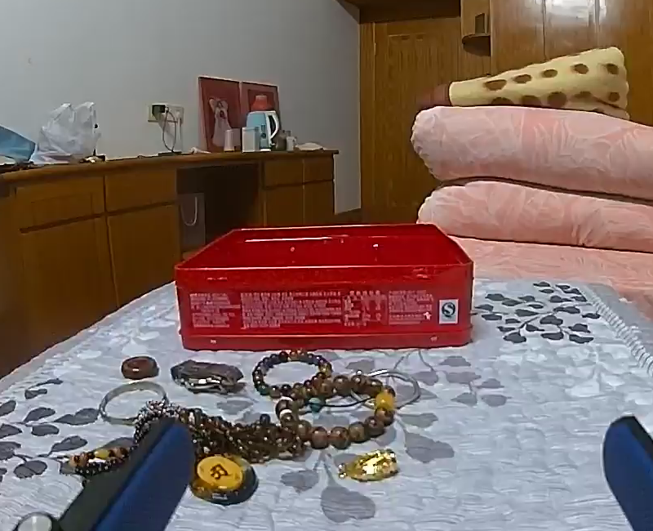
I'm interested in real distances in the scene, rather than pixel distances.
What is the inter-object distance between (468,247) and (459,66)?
3.19 m

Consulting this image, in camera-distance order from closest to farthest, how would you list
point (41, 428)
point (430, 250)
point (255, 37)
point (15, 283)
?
point (41, 428)
point (430, 250)
point (15, 283)
point (255, 37)

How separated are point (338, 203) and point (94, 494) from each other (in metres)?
4.07

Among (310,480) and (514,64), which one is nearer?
(310,480)

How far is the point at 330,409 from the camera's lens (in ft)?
1.00

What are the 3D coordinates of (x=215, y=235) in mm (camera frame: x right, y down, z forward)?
(-556, -150, 2475)

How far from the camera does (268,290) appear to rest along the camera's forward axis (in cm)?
39.1

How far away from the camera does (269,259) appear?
2.015 feet

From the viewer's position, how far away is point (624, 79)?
3.179 feet

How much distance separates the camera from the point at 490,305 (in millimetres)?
490

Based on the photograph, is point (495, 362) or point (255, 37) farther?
point (255, 37)

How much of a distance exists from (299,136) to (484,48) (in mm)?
1566

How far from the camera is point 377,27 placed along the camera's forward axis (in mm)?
4032

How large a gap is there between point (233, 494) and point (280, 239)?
16.35 inches

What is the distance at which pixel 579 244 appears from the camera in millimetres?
1004

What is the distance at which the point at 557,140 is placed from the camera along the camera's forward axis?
97.6cm

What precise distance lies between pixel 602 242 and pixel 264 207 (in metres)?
1.84

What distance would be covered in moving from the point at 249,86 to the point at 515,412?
10.048 feet

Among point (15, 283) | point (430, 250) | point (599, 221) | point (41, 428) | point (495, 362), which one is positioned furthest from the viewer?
point (15, 283)

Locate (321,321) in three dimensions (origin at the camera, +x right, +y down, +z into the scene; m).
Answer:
(-0.004, 0.044, 0.394)

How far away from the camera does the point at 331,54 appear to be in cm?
379.8

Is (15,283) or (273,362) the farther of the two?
(15,283)

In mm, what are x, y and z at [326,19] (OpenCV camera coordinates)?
(-49, -1968, 3690)
